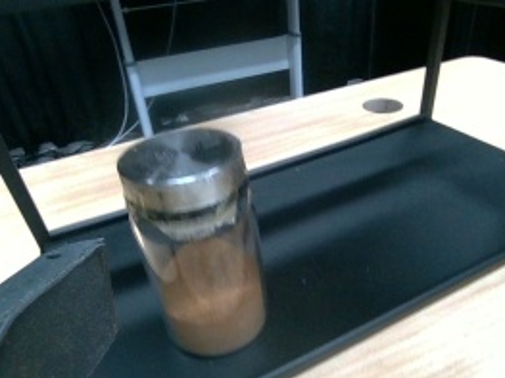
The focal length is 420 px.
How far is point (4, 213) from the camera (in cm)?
33.8
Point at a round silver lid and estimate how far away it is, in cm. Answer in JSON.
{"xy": [183, 171], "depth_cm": 15.6}
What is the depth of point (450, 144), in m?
0.36
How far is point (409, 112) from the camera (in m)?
0.43
